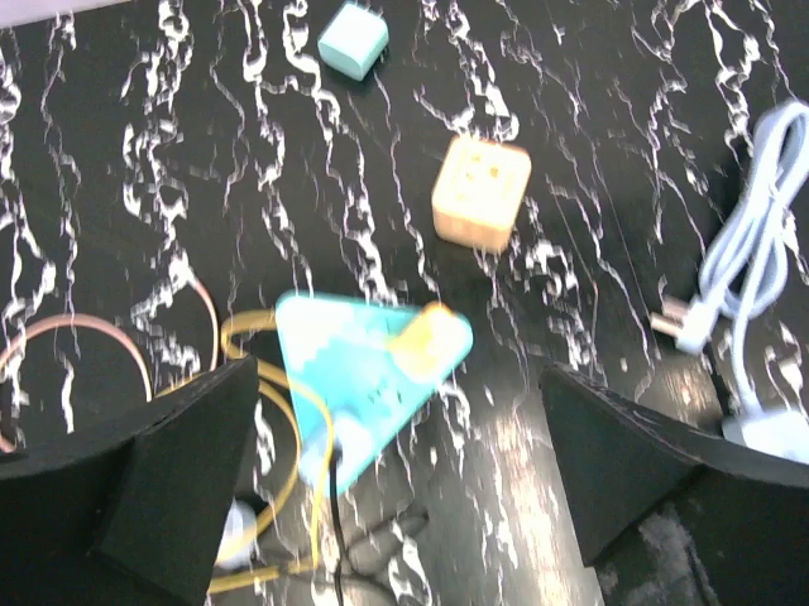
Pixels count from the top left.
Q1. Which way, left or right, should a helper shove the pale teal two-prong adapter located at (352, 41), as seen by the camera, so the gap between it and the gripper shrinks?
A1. right

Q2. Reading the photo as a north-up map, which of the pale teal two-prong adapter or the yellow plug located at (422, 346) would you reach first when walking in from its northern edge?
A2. the pale teal two-prong adapter

